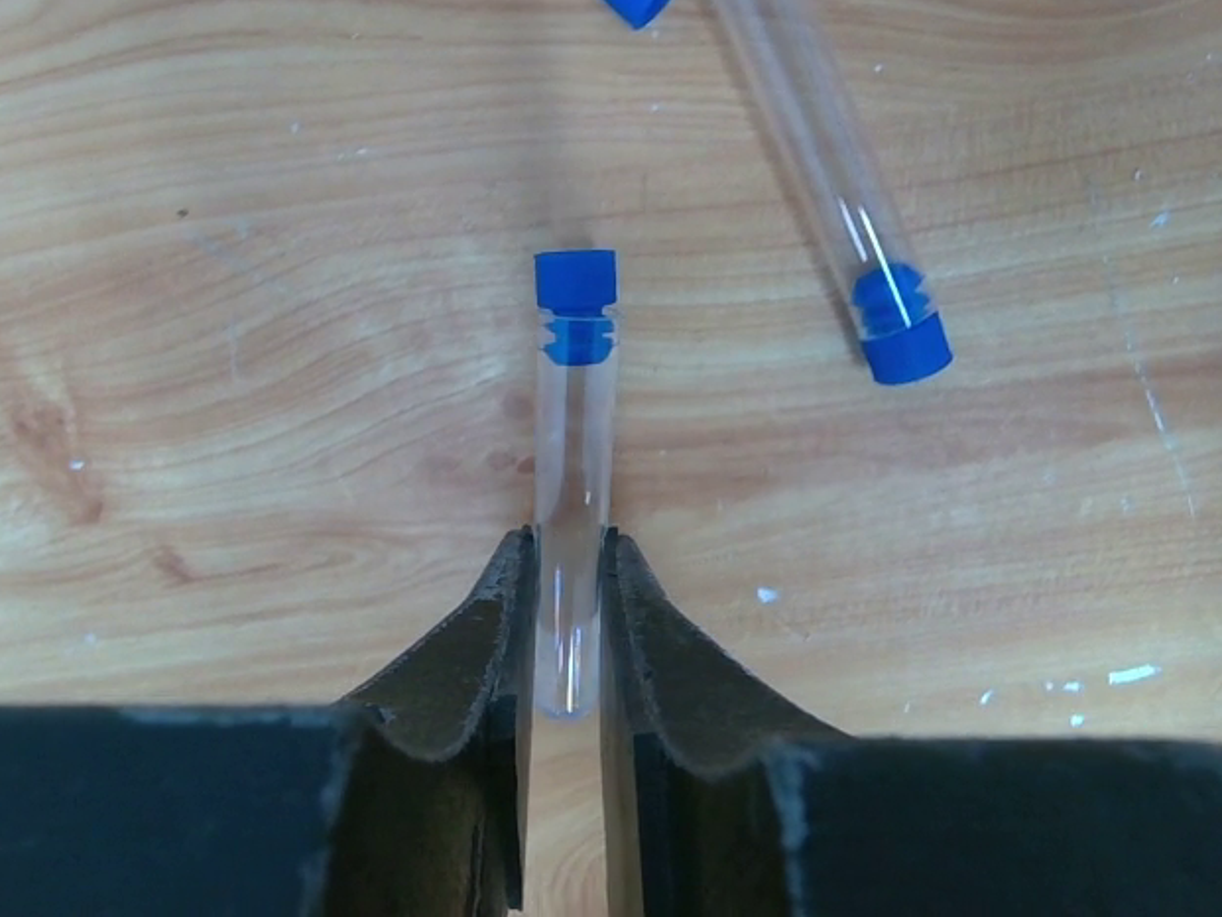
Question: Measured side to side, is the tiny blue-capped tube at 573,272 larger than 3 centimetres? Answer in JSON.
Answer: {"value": false}

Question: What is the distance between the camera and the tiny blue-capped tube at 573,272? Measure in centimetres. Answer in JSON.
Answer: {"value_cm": 13.0}

